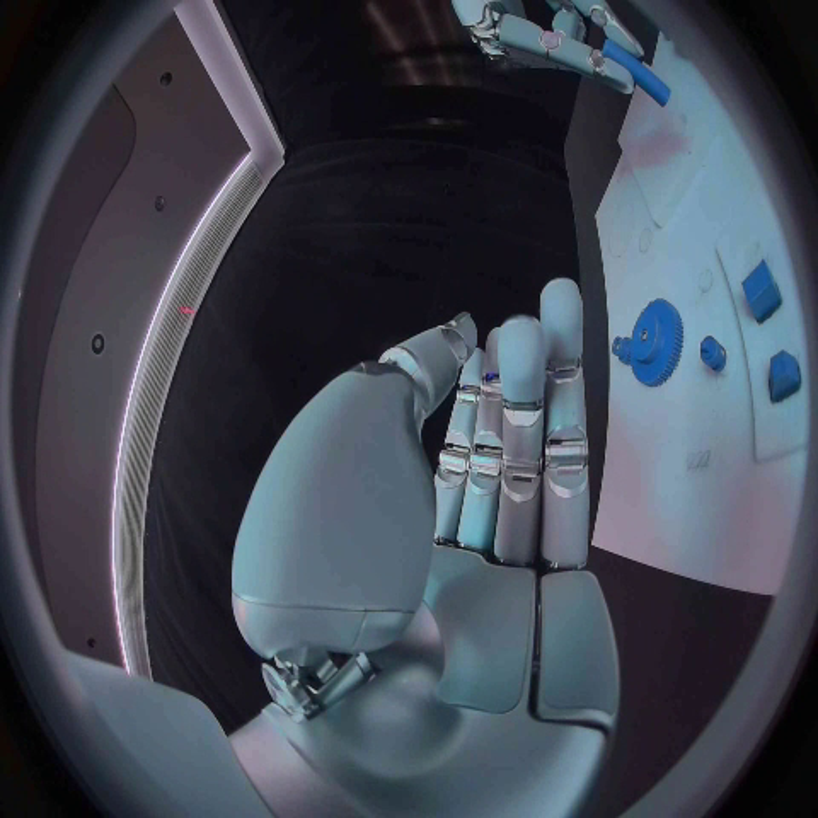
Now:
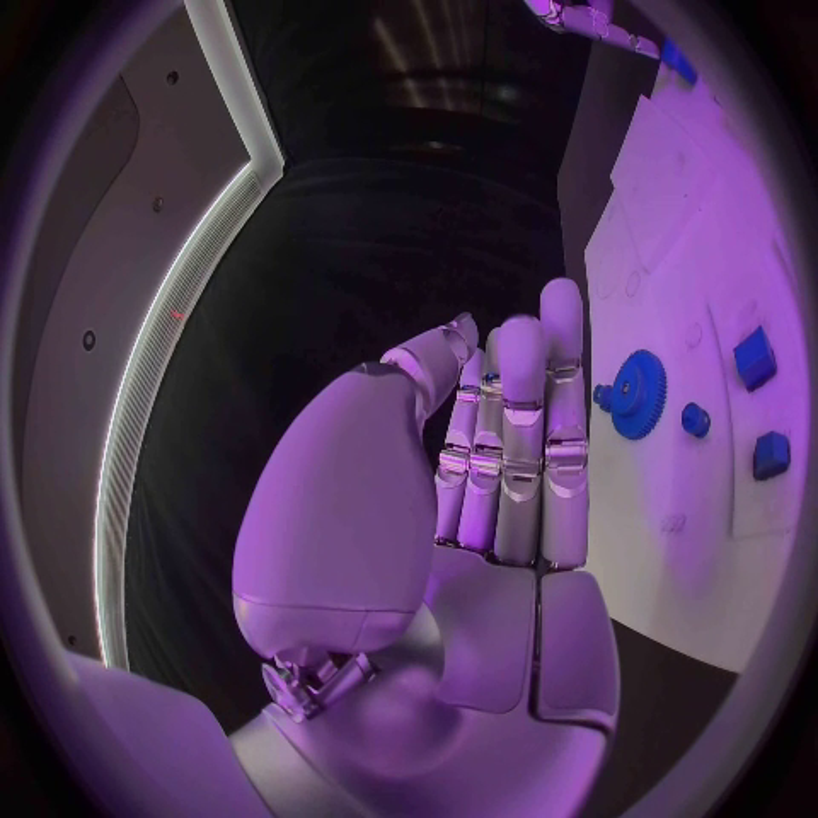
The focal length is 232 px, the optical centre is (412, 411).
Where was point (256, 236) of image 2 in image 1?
[260, 225]
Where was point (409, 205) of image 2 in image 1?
[414, 183]
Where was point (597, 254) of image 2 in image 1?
[608, 216]
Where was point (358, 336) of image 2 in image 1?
[369, 314]
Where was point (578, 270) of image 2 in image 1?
[590, 233]
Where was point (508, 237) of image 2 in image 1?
[515, 210]
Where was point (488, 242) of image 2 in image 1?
[495, 216]
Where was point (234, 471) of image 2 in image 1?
[249, 458]
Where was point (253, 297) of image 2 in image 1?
[260, 285]
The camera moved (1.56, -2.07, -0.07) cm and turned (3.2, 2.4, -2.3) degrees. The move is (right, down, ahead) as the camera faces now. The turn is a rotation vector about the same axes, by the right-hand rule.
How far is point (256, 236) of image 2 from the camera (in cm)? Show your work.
Match in image 1: (260, 225)
Lens distortion: too large to triangulate
Depth by eye ≈ 93.9 cm
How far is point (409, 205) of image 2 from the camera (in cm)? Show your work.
Match in image 1: (414, 183)
Lens distortion: too large to triangulate
Depth by eye ≈ 85.4 cm
